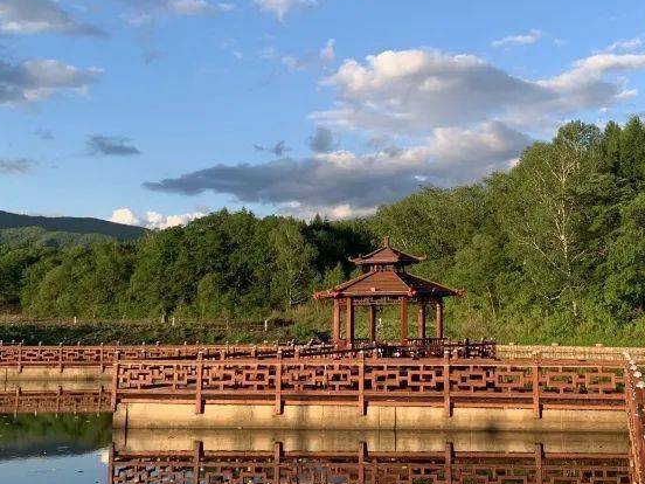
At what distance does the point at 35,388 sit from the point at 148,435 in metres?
13.1

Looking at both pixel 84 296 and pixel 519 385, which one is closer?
pixel 519 385

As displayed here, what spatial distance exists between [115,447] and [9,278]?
168 ft

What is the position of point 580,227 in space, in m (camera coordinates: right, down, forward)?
(13.56, -0.73, 41.18)

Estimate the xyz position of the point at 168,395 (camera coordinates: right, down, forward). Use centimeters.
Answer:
(-384, 385, 2147)

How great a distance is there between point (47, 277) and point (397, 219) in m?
27.5

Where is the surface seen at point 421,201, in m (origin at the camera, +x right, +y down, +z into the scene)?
(8.33, -3.39, 66.83)

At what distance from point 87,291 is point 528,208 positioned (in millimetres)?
33372

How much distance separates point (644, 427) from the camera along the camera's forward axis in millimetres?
9217

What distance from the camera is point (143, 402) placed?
21.6 m

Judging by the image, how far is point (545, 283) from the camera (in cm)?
4015

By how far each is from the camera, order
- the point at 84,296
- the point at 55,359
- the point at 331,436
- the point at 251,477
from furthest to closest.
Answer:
the point at 84,296 → the point at 55,359 → the point at 331,436 → the point at 251,477

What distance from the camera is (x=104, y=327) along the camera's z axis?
50702 mm

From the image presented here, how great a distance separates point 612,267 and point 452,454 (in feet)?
74.2

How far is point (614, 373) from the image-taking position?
1904cm

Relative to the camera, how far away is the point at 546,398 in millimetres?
18741

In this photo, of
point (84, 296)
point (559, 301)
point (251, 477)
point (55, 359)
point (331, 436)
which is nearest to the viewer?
point (251, 477)

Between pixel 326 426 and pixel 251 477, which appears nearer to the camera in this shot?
pixel 251 477

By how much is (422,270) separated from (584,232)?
18.1 meters

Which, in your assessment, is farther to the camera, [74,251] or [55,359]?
[74,251]

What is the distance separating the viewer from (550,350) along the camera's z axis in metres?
34.6

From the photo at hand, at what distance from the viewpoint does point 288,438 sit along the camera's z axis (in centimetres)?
2021

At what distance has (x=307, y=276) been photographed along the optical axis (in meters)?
59.9
